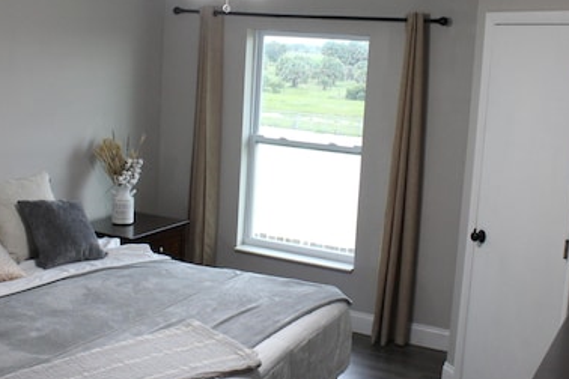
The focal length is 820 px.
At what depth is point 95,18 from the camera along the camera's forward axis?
209 inches

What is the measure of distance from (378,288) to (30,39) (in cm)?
271

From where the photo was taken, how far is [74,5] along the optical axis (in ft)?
16.8

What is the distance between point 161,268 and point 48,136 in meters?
1.32

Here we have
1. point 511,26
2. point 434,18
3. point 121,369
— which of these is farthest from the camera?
point 434,18

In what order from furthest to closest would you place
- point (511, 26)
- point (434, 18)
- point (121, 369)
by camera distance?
point (434, 18) → point (511, 26) → point (121, 369)

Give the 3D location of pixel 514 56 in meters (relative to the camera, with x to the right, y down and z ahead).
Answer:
(1.18, -0.69, 4.21)

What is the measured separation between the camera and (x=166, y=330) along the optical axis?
3441 millimetres

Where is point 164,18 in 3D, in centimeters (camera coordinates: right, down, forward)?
(-88, -126, 597)

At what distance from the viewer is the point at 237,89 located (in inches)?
228

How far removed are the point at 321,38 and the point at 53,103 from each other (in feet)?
6.04

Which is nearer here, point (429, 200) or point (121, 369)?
point (121, 369)

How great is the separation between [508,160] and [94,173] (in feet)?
8.98

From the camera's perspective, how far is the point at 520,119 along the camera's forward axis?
421cm

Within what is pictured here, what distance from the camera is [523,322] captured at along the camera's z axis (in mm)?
4231

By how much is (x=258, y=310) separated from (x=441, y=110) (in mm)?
2105

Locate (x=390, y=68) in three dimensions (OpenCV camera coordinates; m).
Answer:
(0.69, -0.79, 5.31)

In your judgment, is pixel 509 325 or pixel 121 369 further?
pixel 509 325

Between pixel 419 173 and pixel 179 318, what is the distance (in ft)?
7.25

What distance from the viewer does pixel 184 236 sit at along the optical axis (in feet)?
18.4

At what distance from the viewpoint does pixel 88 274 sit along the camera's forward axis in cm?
419

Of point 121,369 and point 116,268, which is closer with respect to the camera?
point 121,369

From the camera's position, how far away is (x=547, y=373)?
223cm
